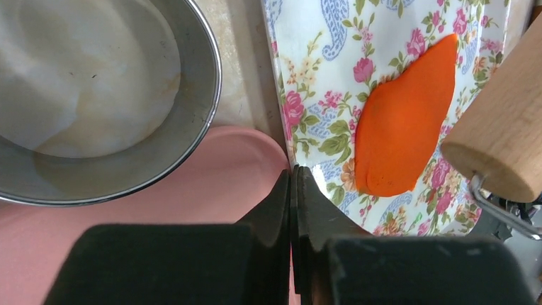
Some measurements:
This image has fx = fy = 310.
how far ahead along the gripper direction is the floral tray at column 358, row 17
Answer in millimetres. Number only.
71
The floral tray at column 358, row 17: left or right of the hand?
right
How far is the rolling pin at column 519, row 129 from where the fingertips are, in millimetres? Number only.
94
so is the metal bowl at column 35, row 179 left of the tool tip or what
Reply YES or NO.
YES
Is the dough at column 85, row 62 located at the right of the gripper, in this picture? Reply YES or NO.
NO
